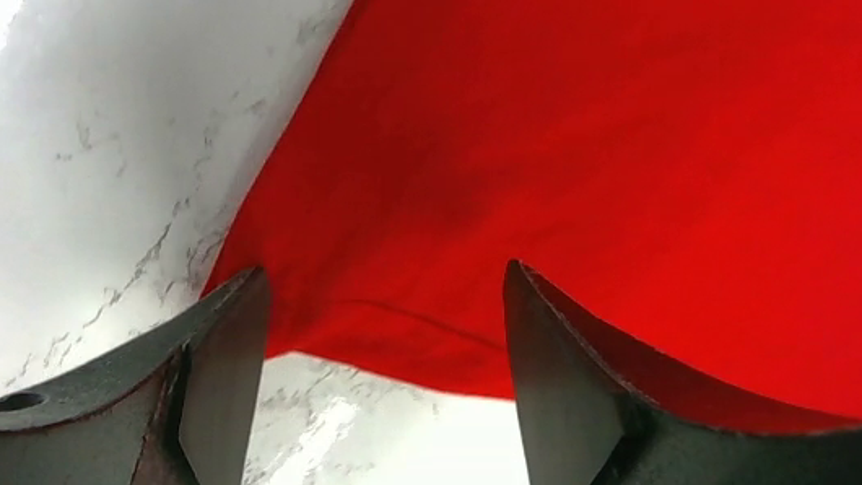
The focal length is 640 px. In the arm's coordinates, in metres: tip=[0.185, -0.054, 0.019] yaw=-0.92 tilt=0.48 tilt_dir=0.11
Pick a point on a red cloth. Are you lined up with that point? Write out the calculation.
Red cloth: at (610, 70)
Going straight down, the gripper lands at: (373, 263)
Error right in the picture ≈ 0.059 m
Error up in the picture ≈ 0.043 m
Picture right, in the arm's axes = (cos(yaw), sin(yaw)) = (cos(-0.92), sin(-0.92)) = (0.606, -0.796)
Picture up, in the arm's axes = (-sin(yaw), cos(yaw)) = (0.796, 0.606)
Move = error right × picture right + error up × picture up = 0.059 × (0.606, -0.796) + 0.043 × (0.796, 0.606) = (0.070, -0.021) m
New position = tip + move = (0.185, -0.054) + (0.070, -0.021) = (0.255, -0.075) m
Distance to move = √(0.070² + (-0.021)²) = 0.073 m
Lined up (within 0.02 m)? 0.073 ≥ 0.02, so no
